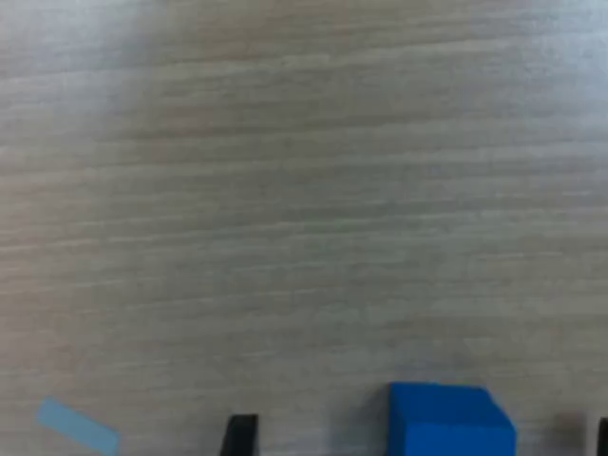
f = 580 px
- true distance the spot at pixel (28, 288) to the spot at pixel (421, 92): 11.3cm.
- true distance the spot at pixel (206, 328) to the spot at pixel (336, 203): 4.8cm.
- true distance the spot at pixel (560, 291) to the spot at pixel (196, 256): 9.5cm.
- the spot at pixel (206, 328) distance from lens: 15.4cm.
